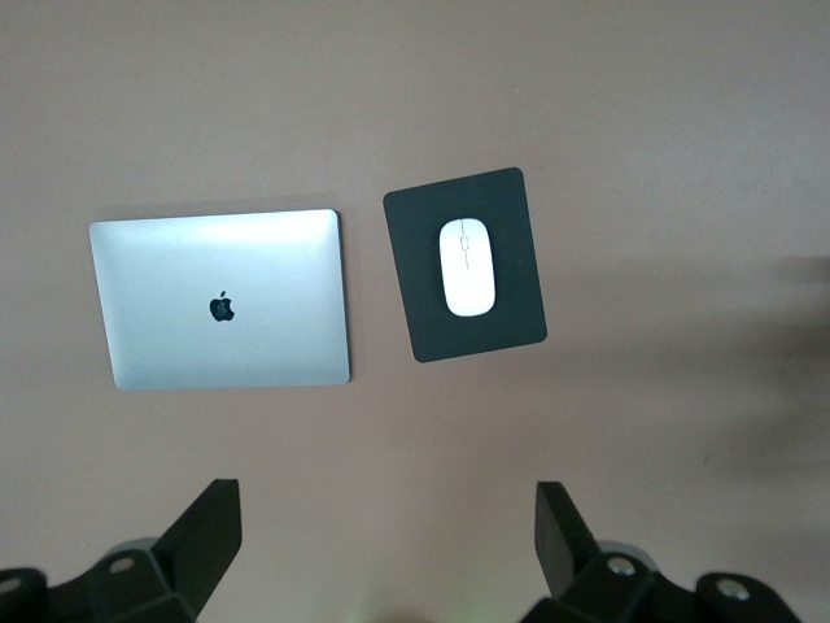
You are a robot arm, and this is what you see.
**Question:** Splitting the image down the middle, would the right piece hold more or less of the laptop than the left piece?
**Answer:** Less

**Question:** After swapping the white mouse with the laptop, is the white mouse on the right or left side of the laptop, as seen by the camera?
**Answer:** Left

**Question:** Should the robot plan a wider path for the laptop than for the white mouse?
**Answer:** Yes

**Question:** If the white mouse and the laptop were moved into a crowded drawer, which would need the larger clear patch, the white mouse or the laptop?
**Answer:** The laptop

